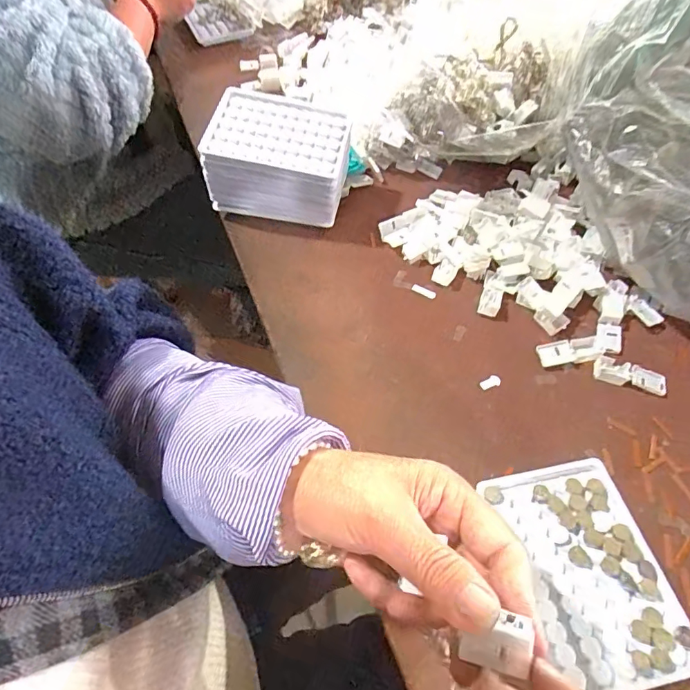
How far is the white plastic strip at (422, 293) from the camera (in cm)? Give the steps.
Edges: (411, 286), (435, 297)
Physical size ≈ 2.5 cm
Size in the image = √((435 − 411)² + (297 − 286)²) = 26 px
Focal length ≈ 480 px
Depth = focal length × physical size / size in the image = 480 × 2.5 / 26 = 46.2 cm
